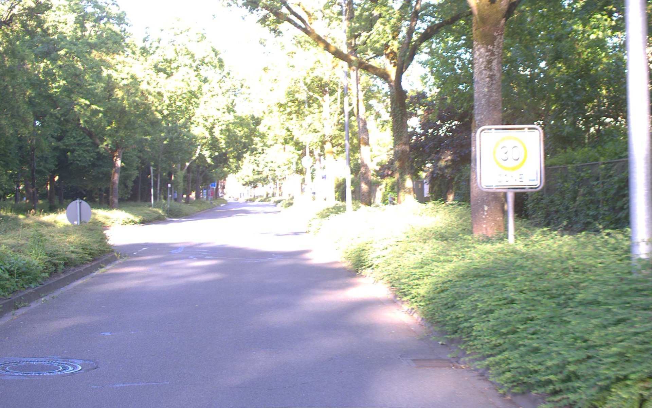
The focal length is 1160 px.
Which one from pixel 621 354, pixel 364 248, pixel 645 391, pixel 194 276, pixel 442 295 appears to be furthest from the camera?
pixel 364 248

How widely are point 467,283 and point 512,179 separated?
1508mm

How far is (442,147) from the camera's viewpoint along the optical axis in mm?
46333

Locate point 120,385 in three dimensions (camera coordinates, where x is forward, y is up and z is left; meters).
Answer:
(9.38, -1.48, 1.64)

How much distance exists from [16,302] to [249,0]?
15.9m

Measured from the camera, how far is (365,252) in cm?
2183

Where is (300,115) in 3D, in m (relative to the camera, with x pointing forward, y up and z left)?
(72.55, 5.22, 1.47)

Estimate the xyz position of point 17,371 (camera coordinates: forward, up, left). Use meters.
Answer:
(9.98, -1.46, 2.62)

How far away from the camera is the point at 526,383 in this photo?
7880 millimetres

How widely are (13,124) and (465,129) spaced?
2017cm

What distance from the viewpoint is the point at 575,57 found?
111 ft

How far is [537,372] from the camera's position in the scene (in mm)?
7707

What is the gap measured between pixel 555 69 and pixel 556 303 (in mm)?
26243

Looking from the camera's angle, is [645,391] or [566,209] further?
[566,209]

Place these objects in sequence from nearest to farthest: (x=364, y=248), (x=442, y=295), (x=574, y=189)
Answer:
(x=442, y=295)
(x=364, y=248)
(x=574, y=189)

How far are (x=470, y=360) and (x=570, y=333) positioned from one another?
8.29ft

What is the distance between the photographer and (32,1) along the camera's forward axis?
41965mm

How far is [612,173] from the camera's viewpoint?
960 inches

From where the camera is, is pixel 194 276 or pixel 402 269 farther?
pixel 194 276

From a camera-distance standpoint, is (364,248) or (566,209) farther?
(566,209)

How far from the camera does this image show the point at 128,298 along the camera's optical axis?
17029mm

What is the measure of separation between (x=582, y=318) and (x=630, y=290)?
967 millimetres

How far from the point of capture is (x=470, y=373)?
9.89 m
